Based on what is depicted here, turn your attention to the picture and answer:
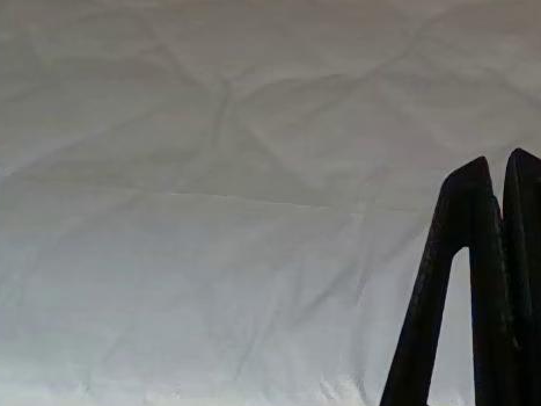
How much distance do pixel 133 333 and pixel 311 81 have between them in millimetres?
283

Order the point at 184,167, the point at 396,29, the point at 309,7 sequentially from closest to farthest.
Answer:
1. the point at 184,167
2. the point at 396,29
3. the point at 309,7

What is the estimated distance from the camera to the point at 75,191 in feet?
2.081

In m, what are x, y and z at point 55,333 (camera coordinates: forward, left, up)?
(0.553, 0.141, -0.089)

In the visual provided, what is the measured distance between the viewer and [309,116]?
65.5cm

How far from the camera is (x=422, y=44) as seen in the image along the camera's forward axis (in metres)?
0.710

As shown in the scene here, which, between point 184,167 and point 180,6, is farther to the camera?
point 180,6

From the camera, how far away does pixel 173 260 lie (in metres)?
0.564

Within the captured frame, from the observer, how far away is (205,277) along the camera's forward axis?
1.801 feet

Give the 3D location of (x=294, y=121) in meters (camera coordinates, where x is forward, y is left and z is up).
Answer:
(0.653, -0.023, 0.069)

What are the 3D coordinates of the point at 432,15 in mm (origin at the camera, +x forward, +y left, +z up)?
(747, -163, 189)

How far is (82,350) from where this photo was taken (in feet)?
1.771

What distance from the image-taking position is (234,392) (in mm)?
500

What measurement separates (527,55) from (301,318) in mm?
343

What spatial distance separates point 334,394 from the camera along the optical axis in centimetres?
48.0

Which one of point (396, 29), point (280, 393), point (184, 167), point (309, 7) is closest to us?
point (280, 393)

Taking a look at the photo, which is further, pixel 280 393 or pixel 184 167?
pixel 184 167

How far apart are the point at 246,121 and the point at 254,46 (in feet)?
0.395

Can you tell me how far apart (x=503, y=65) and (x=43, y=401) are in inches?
18.10

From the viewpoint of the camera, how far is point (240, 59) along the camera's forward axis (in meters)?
0.738

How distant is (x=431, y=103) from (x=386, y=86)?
0.164 ft

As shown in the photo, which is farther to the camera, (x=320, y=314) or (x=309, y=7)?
(x=309, y=7)

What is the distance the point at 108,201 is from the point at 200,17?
0.269 metres
